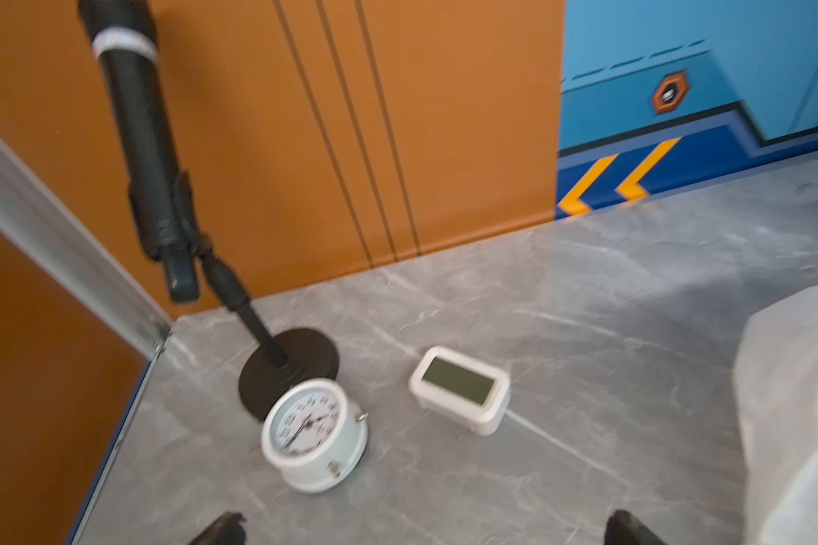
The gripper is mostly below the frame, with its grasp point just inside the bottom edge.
Prompt: What's the approach distance from the fingertips to the white alarm clock seen at (314, 434)? A rough figure will do.
Response: 19 cm.

Prompt: Tell me whether the white alarm clock seen at (314, 434) is left or right of the end effector.
Response: Left.

